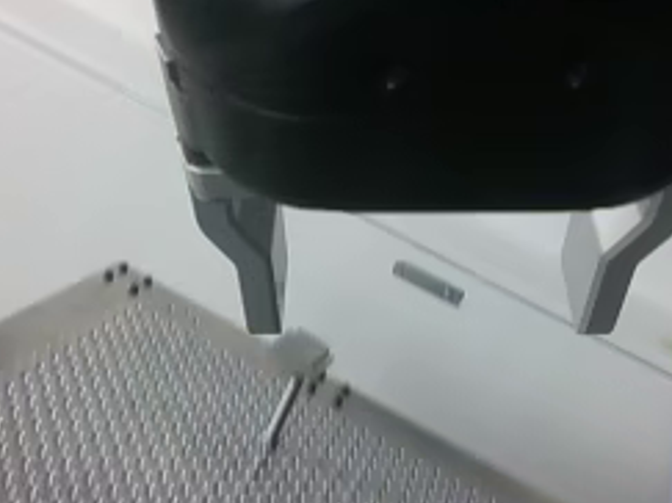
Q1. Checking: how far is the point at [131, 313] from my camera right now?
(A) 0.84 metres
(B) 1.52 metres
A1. A

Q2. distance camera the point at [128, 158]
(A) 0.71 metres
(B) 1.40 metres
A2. B

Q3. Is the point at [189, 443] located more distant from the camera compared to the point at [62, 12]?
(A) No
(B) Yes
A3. A

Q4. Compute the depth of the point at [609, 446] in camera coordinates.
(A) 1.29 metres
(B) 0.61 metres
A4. A

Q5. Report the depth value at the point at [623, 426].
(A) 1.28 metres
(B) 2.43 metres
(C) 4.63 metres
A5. A

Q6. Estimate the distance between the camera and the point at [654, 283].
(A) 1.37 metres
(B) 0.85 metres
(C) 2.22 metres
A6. A

